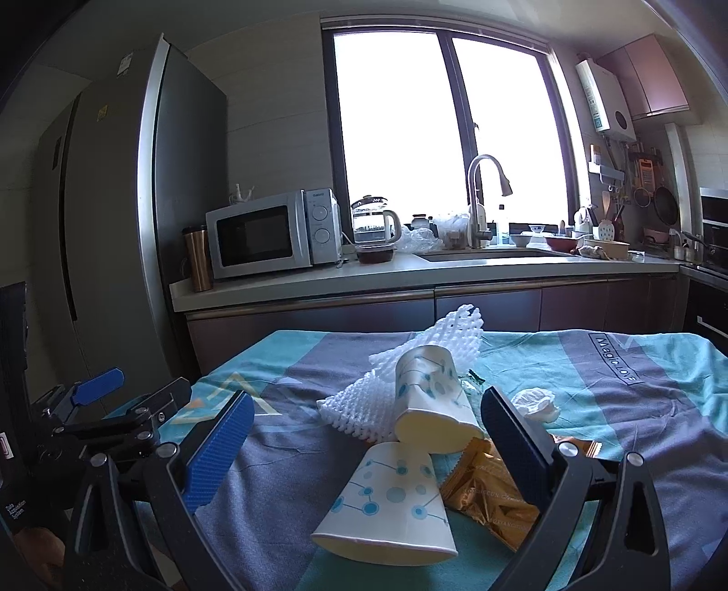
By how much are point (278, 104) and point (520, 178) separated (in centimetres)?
131.0

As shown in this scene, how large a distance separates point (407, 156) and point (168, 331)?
126.5 cm

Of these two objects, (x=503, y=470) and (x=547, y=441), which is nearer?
(x=547, y=441)

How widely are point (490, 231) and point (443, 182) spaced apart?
35.1cm

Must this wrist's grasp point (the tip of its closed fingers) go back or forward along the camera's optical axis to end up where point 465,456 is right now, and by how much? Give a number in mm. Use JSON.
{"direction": "forward", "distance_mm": 59}

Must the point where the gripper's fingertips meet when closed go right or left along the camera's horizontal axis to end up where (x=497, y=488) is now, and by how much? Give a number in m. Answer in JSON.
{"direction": "right", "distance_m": 0.087}

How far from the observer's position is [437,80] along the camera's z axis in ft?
3.49

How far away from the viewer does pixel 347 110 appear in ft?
3.72

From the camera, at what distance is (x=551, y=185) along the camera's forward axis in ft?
4.09

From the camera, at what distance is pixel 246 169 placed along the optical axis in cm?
108.5

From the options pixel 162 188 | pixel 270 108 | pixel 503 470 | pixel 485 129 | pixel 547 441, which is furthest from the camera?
pixel 485 129

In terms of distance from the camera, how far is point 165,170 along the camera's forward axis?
0.62 meters

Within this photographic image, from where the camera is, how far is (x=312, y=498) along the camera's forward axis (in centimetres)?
18.6

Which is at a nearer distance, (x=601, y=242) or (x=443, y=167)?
(x=601, y=242)

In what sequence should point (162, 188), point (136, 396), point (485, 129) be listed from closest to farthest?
point (162, 188), point (136, 396), point (485, 129)

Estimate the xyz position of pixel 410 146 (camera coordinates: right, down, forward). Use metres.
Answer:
(0.220, -0.836, 1.194)

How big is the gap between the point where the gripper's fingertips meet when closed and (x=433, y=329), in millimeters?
120

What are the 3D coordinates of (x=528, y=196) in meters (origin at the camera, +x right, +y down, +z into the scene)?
(0.909, -0.661, 1.266)

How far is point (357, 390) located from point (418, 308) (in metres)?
0.49

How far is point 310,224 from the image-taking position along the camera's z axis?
835mm

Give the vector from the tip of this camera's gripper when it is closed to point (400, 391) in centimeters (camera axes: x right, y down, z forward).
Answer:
(2.3, 1.8, 6.4)

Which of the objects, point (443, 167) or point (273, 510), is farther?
point (443, 167)

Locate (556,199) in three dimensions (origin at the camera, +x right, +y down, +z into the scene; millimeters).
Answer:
(1128, -685, 1267)

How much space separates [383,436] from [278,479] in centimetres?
10.4

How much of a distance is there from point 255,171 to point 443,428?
130.4 centimetres

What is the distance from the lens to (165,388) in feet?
0.43

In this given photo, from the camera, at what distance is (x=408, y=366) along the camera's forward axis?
21.1 centimetres
